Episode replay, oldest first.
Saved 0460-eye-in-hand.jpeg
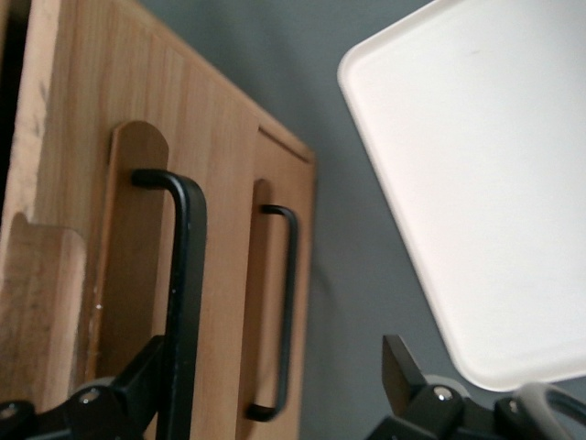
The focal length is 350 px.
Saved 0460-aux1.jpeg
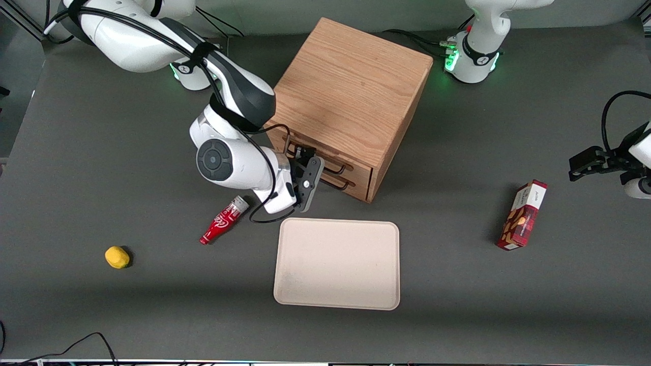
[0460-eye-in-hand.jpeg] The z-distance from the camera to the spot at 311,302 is 39.6cm.
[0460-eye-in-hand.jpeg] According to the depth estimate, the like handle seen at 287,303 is 28.6cm from the camera.
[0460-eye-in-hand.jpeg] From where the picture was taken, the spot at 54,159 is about 12.6cm away.
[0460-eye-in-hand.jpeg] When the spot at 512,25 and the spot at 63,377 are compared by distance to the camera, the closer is the spot at 63,377.
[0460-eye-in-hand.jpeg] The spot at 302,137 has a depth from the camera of 42.1cm.
